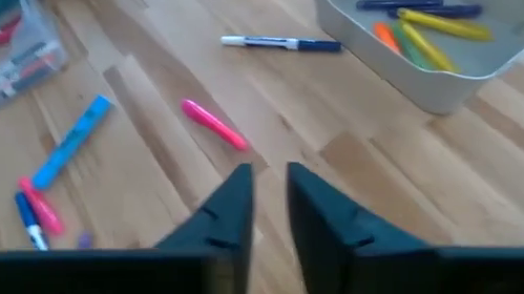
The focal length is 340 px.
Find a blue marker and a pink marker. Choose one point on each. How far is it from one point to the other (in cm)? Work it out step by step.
Blue marker: pixel (85, 124), depth ≈ 38.1 cm
Pink marker: pixel (197, 113), depth ≈ 36.3 cm
Difference across the image ≈ 13.0 cm
Depth difference = 38.1 − 36.3 = 1.8 cm
Straight-line distance = √(difference across the image² + depth difference²) = √(13.0² + 1.8²) = 13.1 cm
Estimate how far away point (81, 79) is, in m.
0.428
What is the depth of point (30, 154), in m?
0.395
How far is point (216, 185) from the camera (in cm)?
33.4
